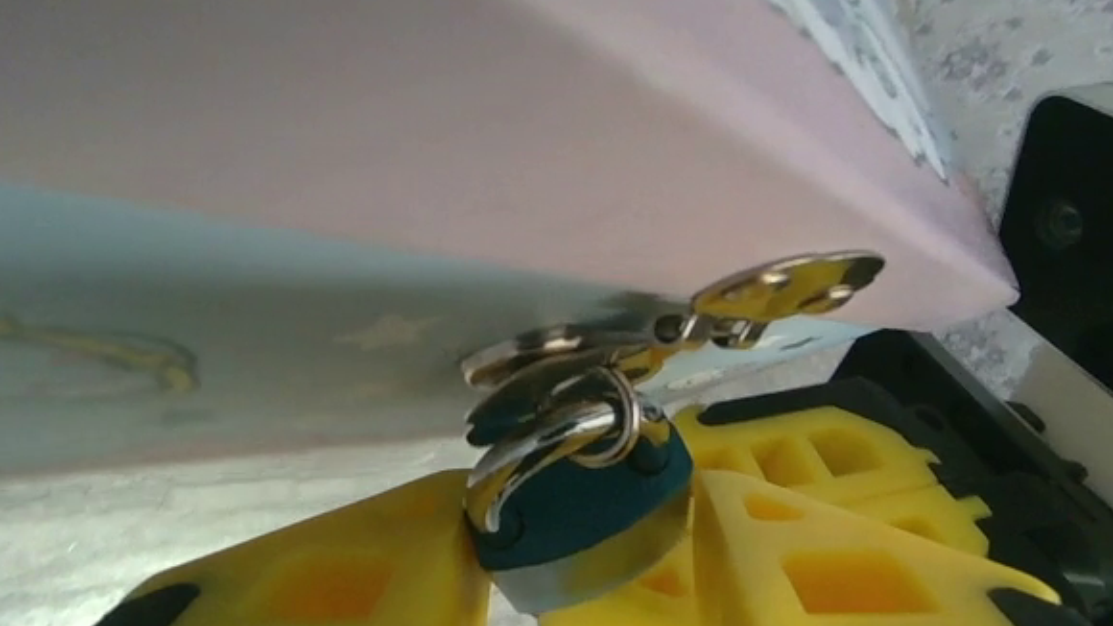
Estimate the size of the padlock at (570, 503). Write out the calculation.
Real size ≈ 2.5 cm
Opposite edges: (487, 570), (670, 424)
Apparent size = √((670 - 487)² + (570 - 424)²) = 234 px
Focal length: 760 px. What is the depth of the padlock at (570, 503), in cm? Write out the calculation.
Depth = focal length × real size / apparent size = 760 × 2.5 / 234 = 8.1 cm
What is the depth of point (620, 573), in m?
0.080
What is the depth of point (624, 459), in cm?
8.0
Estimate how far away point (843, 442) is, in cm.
12.8
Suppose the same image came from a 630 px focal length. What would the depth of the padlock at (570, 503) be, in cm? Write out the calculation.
Depth = focal length × real size / apparent size = 630 × 2.5 / 234 = 6.7 cm
